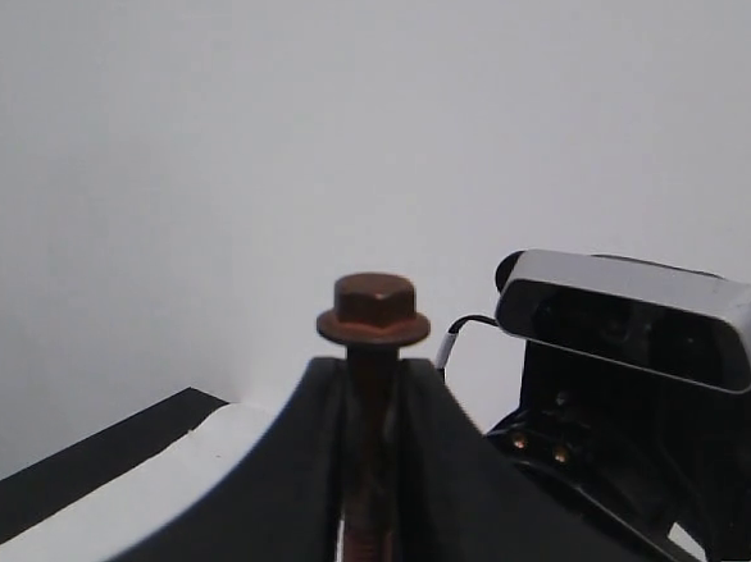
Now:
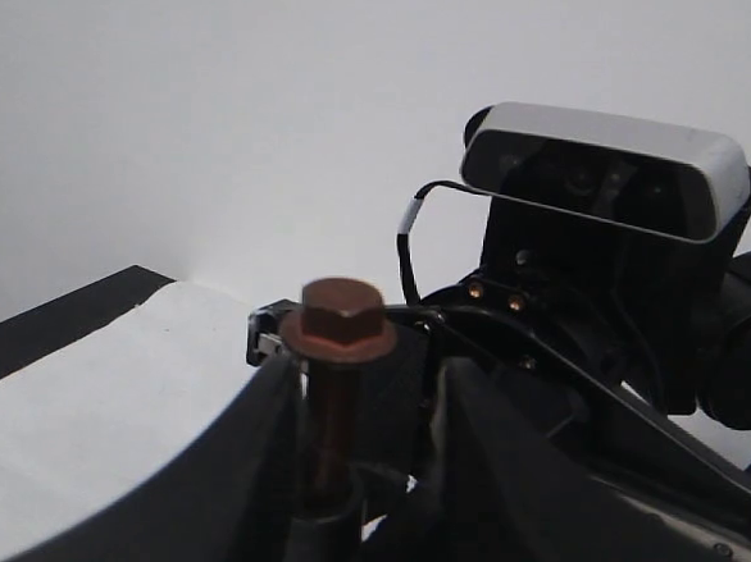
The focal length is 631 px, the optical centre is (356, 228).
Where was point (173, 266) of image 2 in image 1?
[226, 388]
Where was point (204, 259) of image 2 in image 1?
[256, 380]
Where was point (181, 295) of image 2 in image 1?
[234, 418]
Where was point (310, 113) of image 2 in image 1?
[355, 235]
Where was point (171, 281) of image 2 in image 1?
[224, 403]
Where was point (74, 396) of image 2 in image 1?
[127, 528]
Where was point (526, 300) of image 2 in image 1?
moved
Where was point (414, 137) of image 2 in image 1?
[456, 255]
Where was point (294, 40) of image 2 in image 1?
[338, 169]
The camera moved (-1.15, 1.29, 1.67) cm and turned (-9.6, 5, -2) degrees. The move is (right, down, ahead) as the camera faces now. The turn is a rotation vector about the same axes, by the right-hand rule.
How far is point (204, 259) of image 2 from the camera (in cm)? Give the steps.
Match in image 1: (256, 380)
Lens distortion: small
With the camera's turn undone = (256, 380) rotated by (9.6, -5, 2) degrees = (198, 269)
Shift in y = 269 - 259 = 10 px
Pixels from centre = 269 - 228 = 41 px
Depth = (focal length * move down - pixels from centre * move ahead) / shift = (631 * 1.29 - 41 * 1.67) / 10 = (813.99 - 68.47) / 10 = 745.52 / 10 = 74.6 cm
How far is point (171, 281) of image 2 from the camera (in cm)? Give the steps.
Match in image 1: (224, 403)
Lens distortion: small
With the camera's turn undone = (224, 403) rotated by (9.6, -5, 2) degrees = (166, 290)
Shift in y = 290 - 281 = 9 px, too small to triangulate
Depth by eye ≈ 76.5 cm
